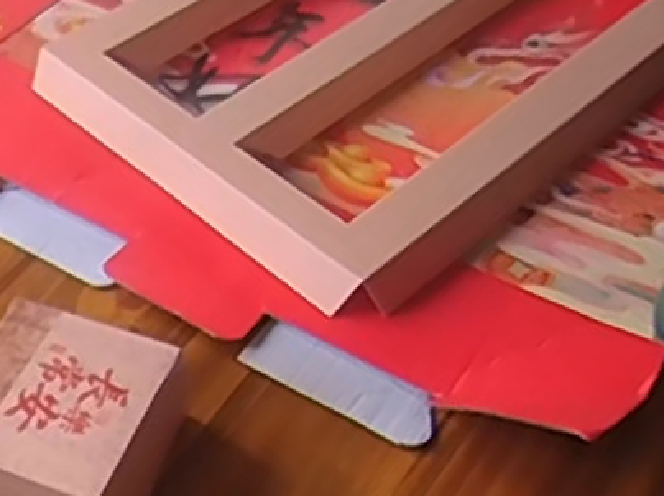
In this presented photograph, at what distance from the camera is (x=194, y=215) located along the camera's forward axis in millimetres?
582

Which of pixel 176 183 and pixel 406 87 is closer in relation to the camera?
pixel 176 183

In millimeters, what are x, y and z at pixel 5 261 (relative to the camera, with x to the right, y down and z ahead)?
(-181, 8, 559)

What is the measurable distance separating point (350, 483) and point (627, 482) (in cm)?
12.7

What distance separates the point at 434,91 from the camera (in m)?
0.67

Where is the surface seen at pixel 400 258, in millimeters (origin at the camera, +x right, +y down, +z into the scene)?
(34, 6, 551)

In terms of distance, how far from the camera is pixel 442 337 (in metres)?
0.53

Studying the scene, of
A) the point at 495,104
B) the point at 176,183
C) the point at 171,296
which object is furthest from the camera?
the point at 495,104

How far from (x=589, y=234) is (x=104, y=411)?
29.4cm

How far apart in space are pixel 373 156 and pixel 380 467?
0.21 meters

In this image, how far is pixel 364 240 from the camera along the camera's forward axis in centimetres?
55.0

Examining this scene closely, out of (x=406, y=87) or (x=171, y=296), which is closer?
(x=171, y=296)

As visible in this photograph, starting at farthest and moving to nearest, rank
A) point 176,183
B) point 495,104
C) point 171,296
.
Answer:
point 495,104, point 176,183, point 171,296

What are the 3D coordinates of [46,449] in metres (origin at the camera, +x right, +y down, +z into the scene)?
(-0.119, 0.084, 0.422)

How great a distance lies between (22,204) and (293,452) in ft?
0.73

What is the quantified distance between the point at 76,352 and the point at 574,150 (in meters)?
0.32

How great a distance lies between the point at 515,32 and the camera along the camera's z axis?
2.362 feet

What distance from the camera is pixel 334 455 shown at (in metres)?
0.49

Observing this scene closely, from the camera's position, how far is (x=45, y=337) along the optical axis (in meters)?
0.46

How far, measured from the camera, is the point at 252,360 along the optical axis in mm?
525

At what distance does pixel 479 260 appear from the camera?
1.897 feet

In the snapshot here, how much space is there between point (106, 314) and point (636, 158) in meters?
0.32

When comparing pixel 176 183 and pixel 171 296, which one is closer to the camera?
pixel 171 296
